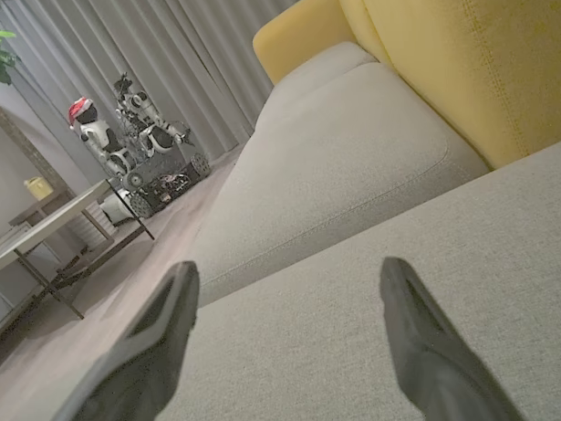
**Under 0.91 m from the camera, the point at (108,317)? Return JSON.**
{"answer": false}

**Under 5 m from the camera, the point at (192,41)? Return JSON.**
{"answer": true}

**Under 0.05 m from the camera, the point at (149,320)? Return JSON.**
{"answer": false}

